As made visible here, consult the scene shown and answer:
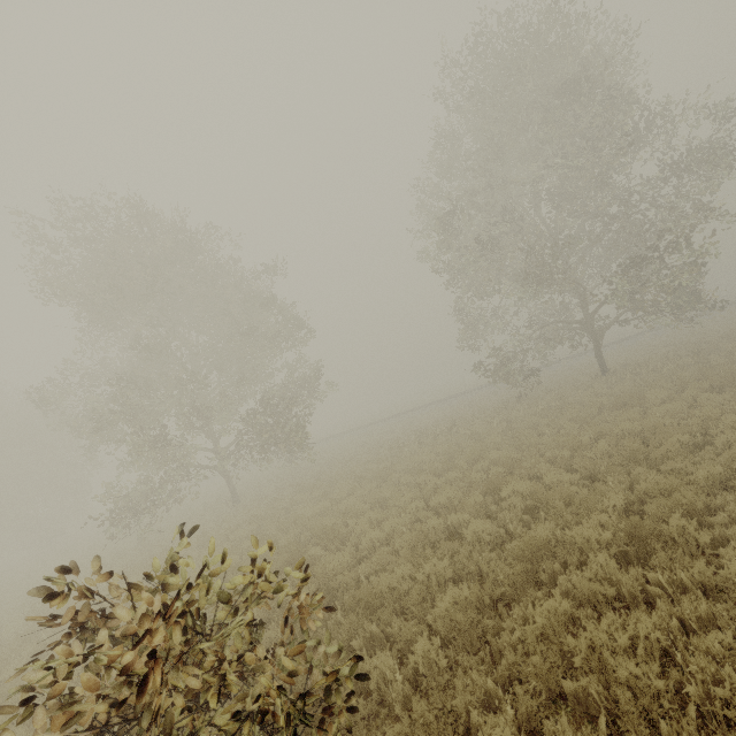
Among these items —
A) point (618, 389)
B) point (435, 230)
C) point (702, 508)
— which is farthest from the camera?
point (435, 230)

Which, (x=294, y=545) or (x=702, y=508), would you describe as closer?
(x=702, y=508)

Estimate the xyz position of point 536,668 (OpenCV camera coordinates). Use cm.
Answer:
(185, 329, 403)

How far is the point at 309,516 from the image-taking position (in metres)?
12.3

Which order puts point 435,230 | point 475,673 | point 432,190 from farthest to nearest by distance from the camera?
point 432,190, point 435,230, point 475,673

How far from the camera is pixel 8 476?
26594mm

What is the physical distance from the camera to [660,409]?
11.5 metres

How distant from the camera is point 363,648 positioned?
5.56 meters

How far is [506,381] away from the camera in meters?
21.6

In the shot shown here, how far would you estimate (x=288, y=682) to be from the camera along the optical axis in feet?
8.69

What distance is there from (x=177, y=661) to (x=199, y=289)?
20.6 m

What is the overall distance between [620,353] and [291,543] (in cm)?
2853

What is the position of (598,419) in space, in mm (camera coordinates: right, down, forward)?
(8003, 1776, 12773)

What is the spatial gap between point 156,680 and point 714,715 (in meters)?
4.75

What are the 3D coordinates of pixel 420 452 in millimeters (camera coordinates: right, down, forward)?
(2348, 3793, 16516)

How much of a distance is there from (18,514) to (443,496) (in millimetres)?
32169

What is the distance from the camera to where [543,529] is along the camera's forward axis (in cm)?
654

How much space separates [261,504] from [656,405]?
1716 centimetres

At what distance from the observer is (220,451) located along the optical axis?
733 inches

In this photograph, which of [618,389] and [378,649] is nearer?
[378,649]

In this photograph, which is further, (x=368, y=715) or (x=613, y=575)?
(x=613, y=575)

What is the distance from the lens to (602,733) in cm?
321

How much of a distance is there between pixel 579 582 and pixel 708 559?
1679 mm
